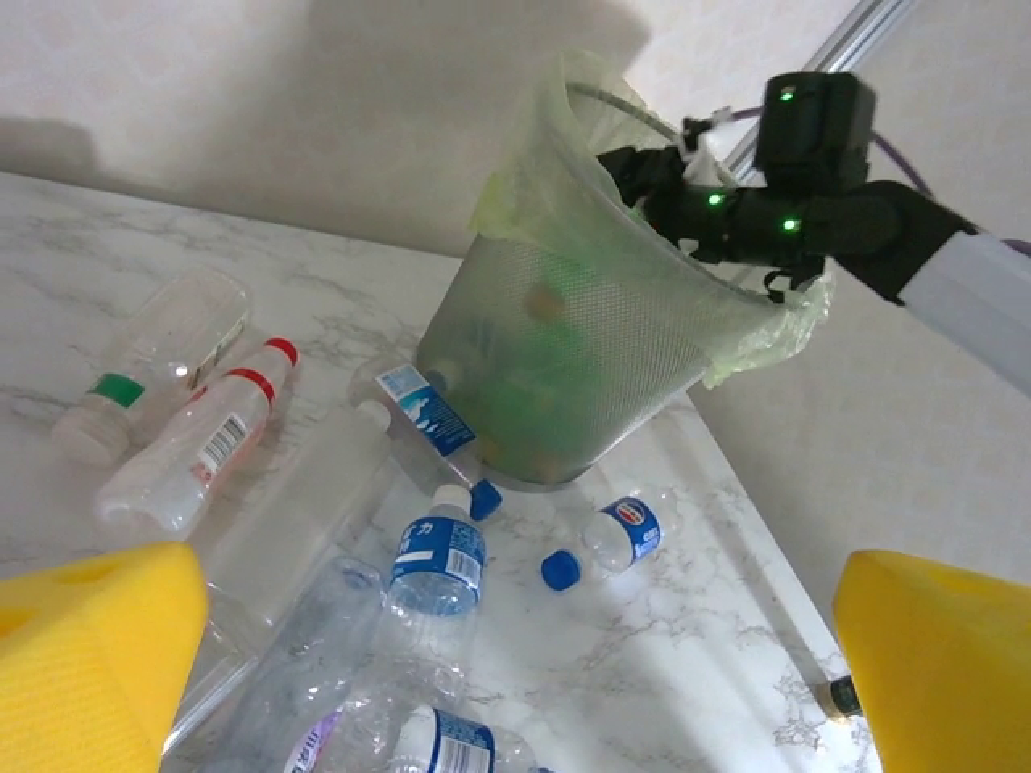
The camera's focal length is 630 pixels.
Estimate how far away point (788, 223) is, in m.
0.419
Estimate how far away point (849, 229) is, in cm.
38.4
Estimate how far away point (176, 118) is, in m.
0.555
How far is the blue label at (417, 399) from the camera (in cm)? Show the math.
Actual size ≈ 8.7 cm
Opposite edges: (392, 370), (459, 446)
Size in the image = √((459 - 392)² + (446 - 370)²) = 101 px
Depth = focal length × actual size / size in the image = 630 × 8.7 / 101 = 54.3 cm
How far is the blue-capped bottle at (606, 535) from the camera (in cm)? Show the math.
Actual size ≈ 5.7 cm
Opposite edges: (593, 512), (627, 569)
Size in the image = √((627 - 593)² + (569 - 512)²) = 66 px
Depth = focal length × actual size / size in the image = 630 × 5.7 / 66 = 54.4 cm
